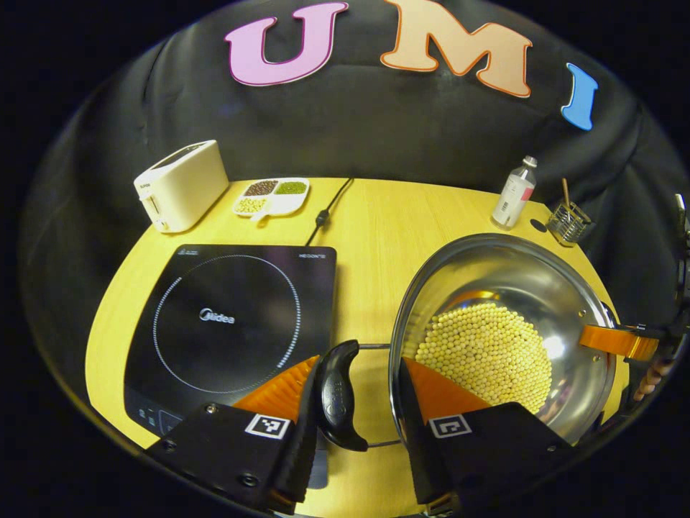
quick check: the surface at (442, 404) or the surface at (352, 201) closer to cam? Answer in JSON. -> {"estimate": "surface at (442, 404)"}
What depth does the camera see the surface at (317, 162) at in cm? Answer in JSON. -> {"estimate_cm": 53.8}
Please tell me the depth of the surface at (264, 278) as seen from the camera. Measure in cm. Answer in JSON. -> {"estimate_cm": 27.3}
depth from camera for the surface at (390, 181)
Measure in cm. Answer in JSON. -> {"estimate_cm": 54.0}
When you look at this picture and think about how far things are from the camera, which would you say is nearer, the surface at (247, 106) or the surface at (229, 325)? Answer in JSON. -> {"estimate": "surface at (229, 325)"}
